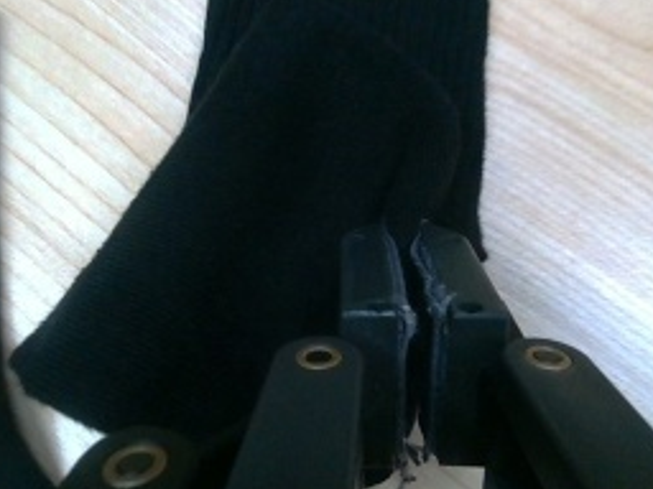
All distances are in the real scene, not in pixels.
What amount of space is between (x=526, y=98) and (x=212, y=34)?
0.272 ft

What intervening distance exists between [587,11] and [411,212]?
8.4cm

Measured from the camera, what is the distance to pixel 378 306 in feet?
0.25

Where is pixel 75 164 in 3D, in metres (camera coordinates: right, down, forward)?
(-0.063, -0.020, 0.141)

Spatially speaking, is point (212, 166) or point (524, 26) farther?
point (524, 26)

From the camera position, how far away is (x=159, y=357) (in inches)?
4.16

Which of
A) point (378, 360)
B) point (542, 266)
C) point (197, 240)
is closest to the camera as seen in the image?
point (378, 360)

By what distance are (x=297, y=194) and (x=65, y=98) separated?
71 millimetres

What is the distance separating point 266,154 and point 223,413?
5.4 cm

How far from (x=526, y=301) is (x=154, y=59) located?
4.46 inches

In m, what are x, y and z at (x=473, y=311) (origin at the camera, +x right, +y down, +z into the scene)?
(0.021, 0.009, 0.077)

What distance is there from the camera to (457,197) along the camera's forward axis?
0.12 meters

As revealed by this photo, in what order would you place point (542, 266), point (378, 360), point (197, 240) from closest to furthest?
point (378, 360)
point (197, 240)
point (542, 266)

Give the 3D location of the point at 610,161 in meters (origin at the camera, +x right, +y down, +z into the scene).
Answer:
(0.072, -0.021, 0.138)

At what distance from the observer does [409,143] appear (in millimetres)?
123

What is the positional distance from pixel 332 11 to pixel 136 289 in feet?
0.26

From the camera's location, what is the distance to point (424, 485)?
12.1 cm

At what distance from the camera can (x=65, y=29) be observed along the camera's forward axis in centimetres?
15.0

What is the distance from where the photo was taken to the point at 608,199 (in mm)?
136

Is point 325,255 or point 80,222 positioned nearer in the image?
point 325,255

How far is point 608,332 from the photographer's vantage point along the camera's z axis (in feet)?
0.42

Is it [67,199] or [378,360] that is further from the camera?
[67,199]

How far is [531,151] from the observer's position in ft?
0.46
